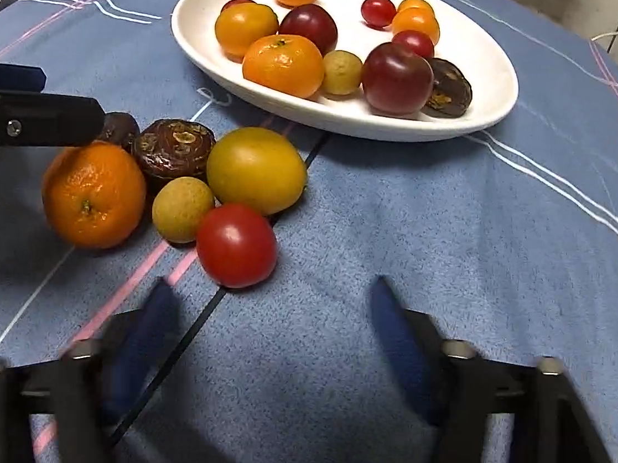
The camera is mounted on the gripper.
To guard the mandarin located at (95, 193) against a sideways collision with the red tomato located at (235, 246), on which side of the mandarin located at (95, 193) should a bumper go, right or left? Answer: right
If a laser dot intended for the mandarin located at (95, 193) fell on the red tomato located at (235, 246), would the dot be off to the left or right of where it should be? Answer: right
